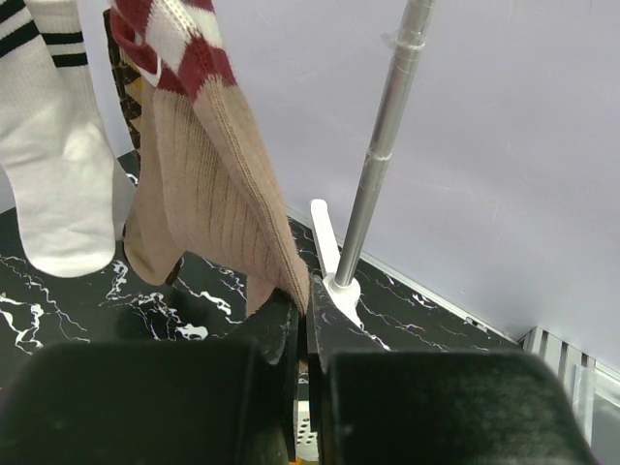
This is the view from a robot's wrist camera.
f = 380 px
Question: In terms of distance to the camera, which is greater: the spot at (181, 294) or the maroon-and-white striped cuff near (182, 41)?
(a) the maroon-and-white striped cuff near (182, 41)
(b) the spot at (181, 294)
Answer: (b)

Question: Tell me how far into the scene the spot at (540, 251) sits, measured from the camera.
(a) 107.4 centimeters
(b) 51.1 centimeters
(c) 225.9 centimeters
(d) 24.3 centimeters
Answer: (b)

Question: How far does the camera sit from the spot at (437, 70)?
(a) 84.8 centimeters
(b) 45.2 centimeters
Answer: (b)

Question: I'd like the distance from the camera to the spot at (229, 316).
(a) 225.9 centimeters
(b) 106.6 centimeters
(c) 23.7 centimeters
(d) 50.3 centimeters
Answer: (d)

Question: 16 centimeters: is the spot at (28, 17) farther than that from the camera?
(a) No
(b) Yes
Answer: (b)

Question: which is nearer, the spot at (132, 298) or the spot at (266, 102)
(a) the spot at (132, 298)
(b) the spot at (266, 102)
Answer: (a)

